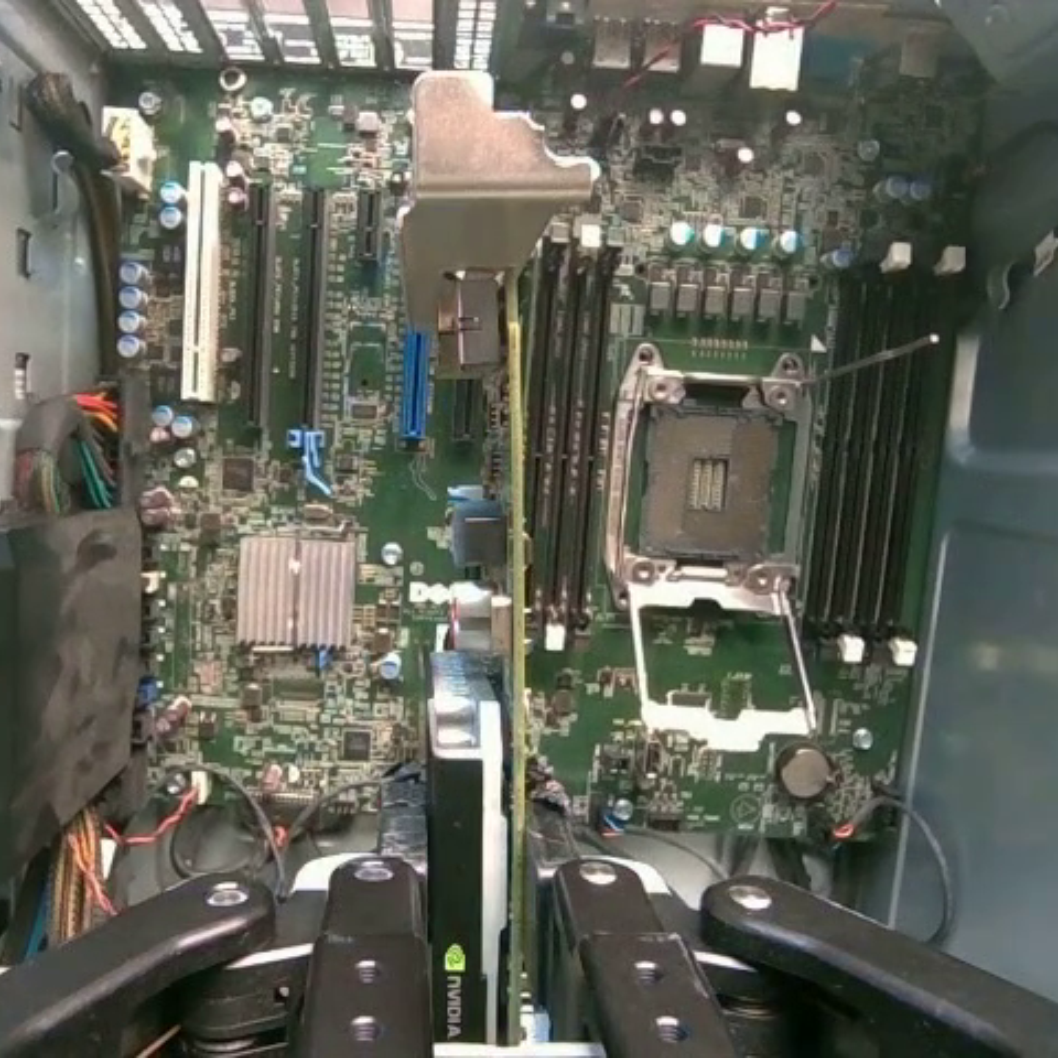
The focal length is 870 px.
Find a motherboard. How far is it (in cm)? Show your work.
Pixel: (765, 241)
Endpoints: (151, 437), (938, 446)
Size in pixels = √((938 - 151)² + (446 - 437)²) = 787 px
Real size ≈ 30.4 cm
Distance = focal length × real size / size in pixels = 870 × 30.4 / 787 = 33.6 cm
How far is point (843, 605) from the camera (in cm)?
34.0
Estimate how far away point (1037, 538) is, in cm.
28.3
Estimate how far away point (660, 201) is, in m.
0.33
